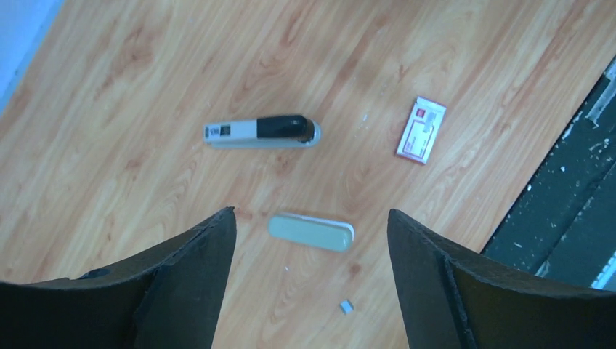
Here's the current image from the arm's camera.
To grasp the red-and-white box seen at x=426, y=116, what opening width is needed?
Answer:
approx. 3.8 cm
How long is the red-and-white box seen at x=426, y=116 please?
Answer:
approx. 7.6 cm
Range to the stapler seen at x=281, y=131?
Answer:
approx. 36.6 cm
